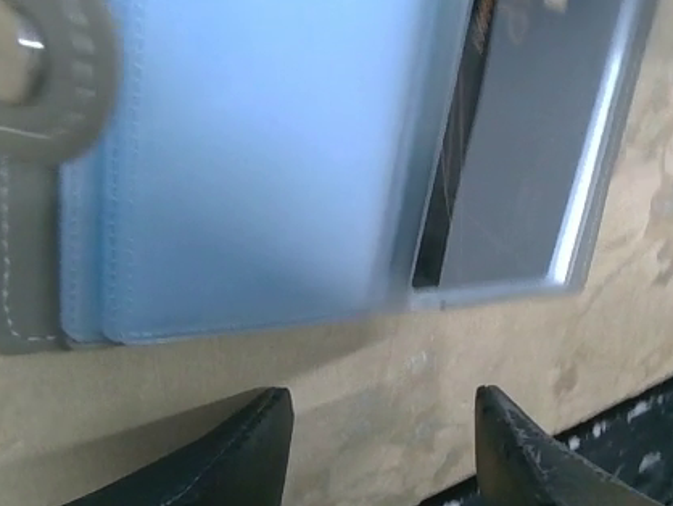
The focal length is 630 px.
**Question:** Can you measure the surface at 506,406 to the surface at 396,252 (centimetres)?
**Answer:** 4.3 cm

**Question:** Would you say the surface at 66,456 sits under 6 cm away from the camera? Answer yes or no.
**Answer:** no

**Question:** If you measured straight from the surface at 379,377 to the surface at 144,461 with a ruler, what would you get (centimetres)?
**Answer:** 6.2 cm

**Question:** Camera distance of the surface at 396,252 (centimetres)?
**Answer:** 14.3 cm

**Question:** Find the distance between the surface at 379,377 and the camera. (in centimetres)
**Answer:** 16.9 cm

**Question:** Tell me how far into the scene the surface at 388,408 sits, measured from the camera. (in centimetres)
**Answer:** 17.5 cm

**Question:** Say whether the surface at 317,350 is located less than 19 cm from the camera that shot this. Answer yes or no.
**Answer:** yes

